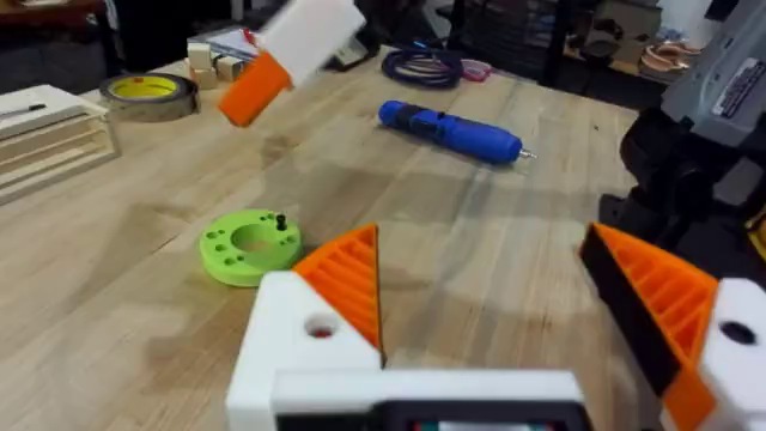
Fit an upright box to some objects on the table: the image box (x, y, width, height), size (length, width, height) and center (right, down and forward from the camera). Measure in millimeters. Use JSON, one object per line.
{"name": "green plastic ring", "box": [199, 210, 103, 77], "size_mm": [84, 79, 21], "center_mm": [-117, 31, 386]}

